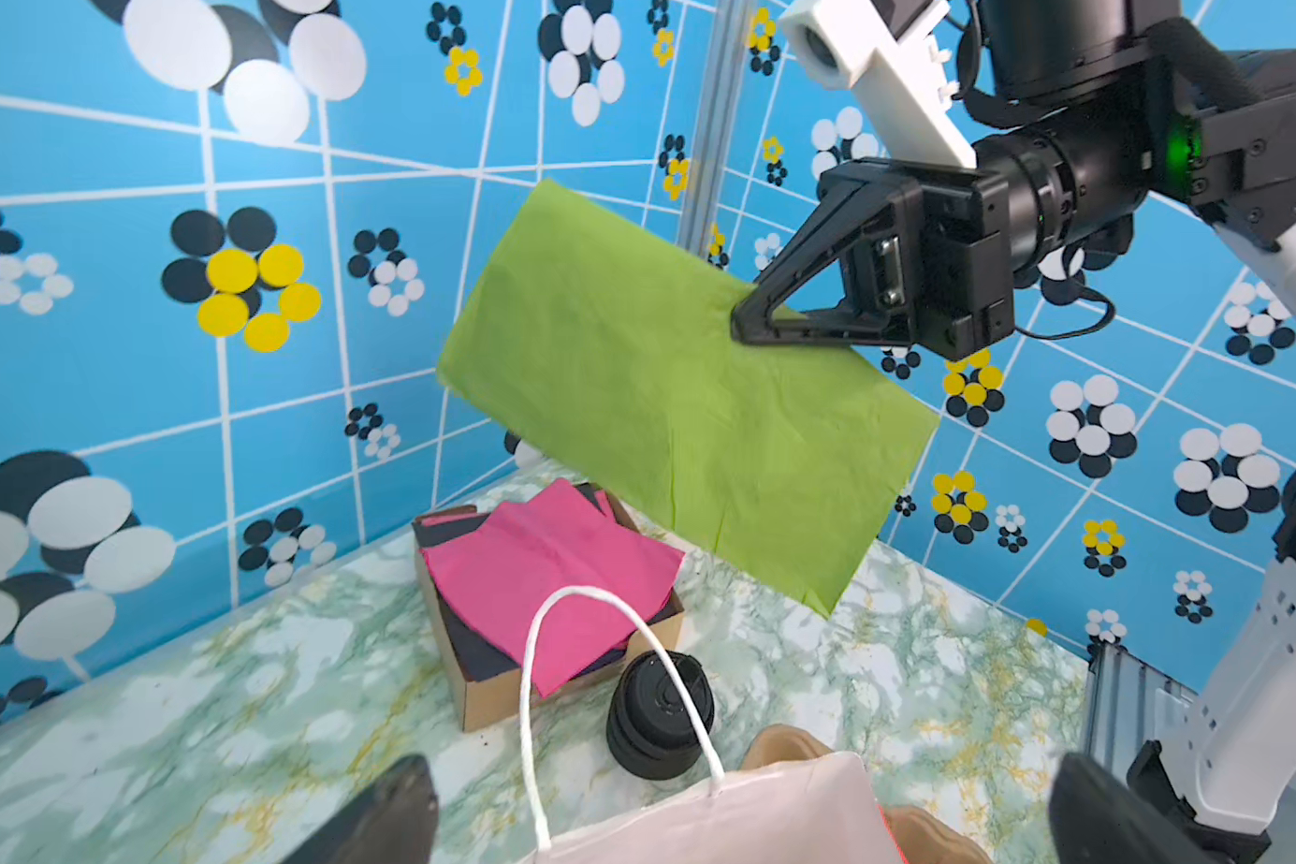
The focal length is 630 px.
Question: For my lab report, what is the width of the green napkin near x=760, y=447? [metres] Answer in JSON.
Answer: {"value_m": 0.082}

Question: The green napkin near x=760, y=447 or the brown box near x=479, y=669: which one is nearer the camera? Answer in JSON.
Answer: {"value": "green napkin"}

